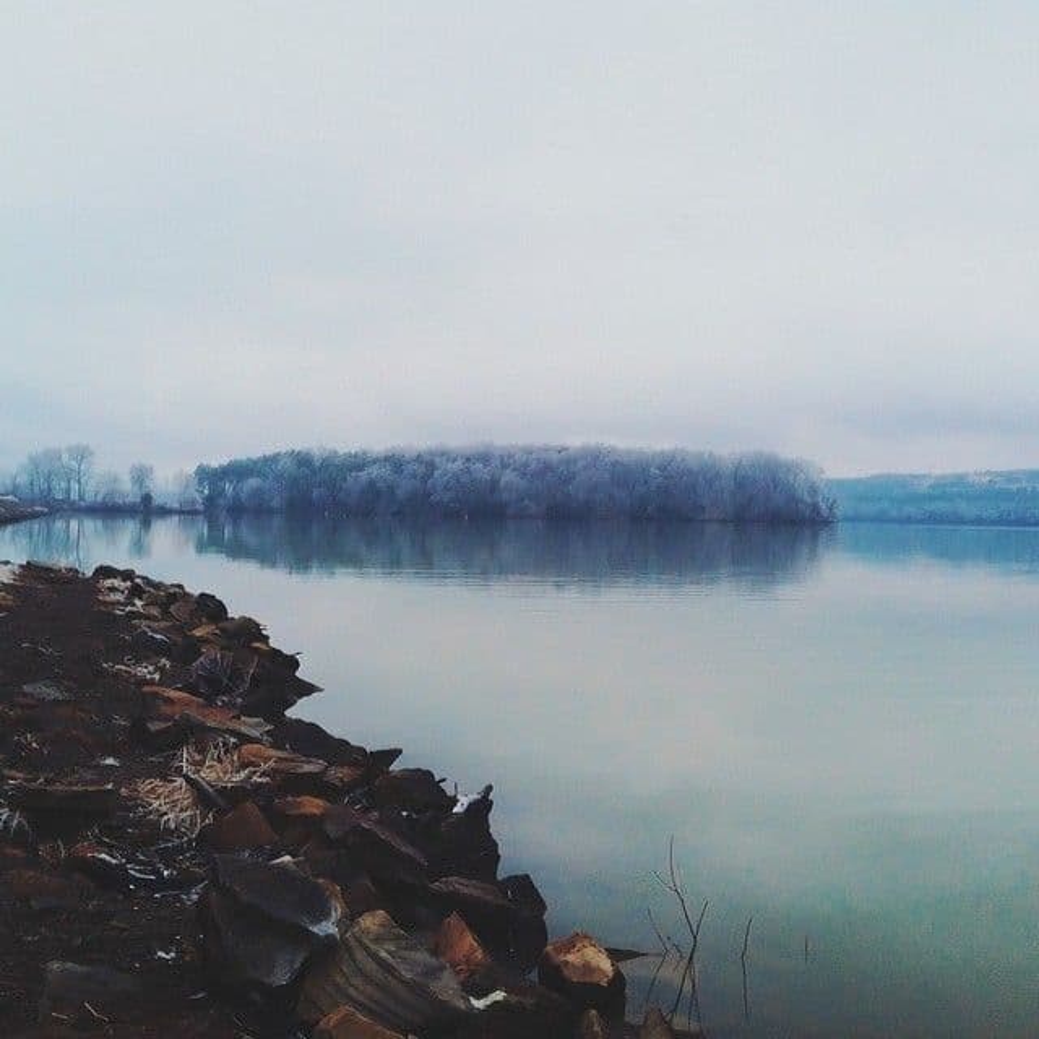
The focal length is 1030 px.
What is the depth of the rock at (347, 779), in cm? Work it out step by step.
Edges: (323, 778), (366, 781)
True size ≈ 33.9 cm
Size in pixels = sqrt((366 - 323)^2 + (781 - 778)^2) = 43 px
Distance = focal length * true size / size in pixels = 1030 * 33.9 / 43 = 812.0 cm
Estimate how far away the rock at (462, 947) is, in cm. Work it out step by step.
Edges: (440, 922), (479, 975)
True size ≈ 32.9 cm
Size in pixels = sqrt((479 - 440)^2 + (975 - 922)^2) = 66 px
Distance = focal length * true size / size in pixels = 1030 * 32.9 / 66 = 513.4 cm
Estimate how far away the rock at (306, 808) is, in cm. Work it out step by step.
Edges: (275, 806), (331, 806)
True size ≈ 36.5 cm
Size in pixels = 331 - 275 = 56 px
Distance = focal length * true size / size in pixels = 1030 * 36.5 / 56 = 671.3 cm
